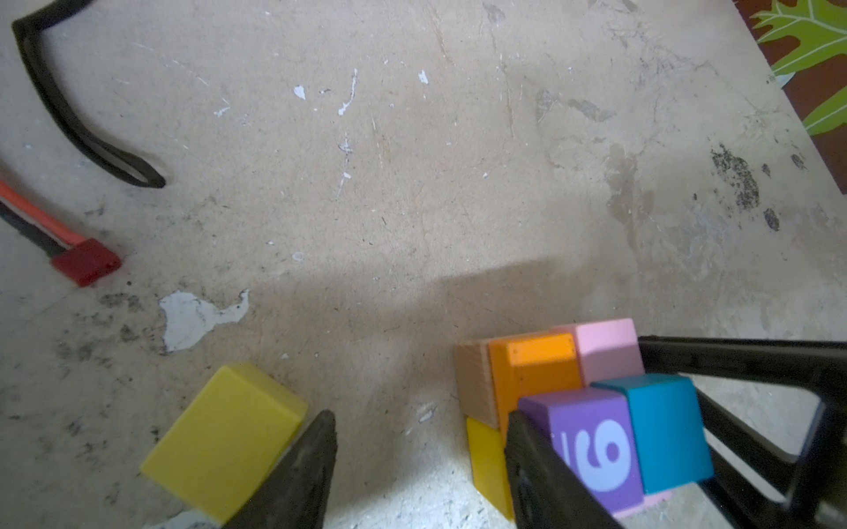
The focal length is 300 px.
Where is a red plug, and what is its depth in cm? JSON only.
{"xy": [89, 261], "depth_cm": 10.4}
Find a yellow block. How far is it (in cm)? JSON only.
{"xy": [219, 450], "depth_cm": 8.6}
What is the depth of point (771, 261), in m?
0.234
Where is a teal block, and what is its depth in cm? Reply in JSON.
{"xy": [675, 458], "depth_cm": 9.2}
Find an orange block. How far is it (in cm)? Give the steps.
Location: (534, 364)
Opposite edges: (495, 393), (581, 380)
Size in the image = √((581 − 495)² + (393 − 380)²) = 87 px
Real size ≈ 3.2 cm
Distance = focal length × real size ÷ size in the image = 300 × 3.2 ÷ 87 = 11.0 cm
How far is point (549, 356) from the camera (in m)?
0.105
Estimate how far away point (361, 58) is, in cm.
16.8
